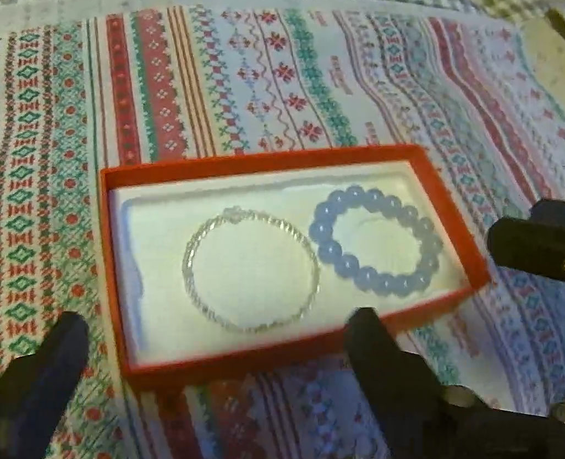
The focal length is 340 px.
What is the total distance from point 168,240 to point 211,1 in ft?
0.70

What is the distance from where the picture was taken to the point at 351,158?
0.716 feet

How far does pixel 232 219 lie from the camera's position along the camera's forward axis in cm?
19.1

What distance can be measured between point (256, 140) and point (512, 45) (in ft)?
1.21

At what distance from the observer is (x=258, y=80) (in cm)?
27.2

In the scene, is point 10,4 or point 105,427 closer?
point 105,427

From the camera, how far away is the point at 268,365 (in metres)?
0.18

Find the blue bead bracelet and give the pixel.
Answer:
(377, 241)

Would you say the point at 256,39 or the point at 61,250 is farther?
the point at 256,39

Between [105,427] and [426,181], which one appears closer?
[105,427]

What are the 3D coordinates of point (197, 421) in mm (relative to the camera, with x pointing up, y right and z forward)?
(-94, -38, 175)

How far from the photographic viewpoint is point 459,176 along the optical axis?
0.941ft

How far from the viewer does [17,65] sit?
221 millimetres

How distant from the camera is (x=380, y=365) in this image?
97 mm

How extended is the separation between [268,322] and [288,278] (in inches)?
0.91

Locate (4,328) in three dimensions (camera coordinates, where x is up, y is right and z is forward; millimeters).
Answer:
(-55, -139, 162)

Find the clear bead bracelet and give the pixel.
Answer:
(251,271)

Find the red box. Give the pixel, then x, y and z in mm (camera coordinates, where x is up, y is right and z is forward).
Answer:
(266,160), at (34, -8, 199)

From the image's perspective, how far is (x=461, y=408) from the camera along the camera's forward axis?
0.08 metres

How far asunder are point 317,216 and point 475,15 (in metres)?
0.38
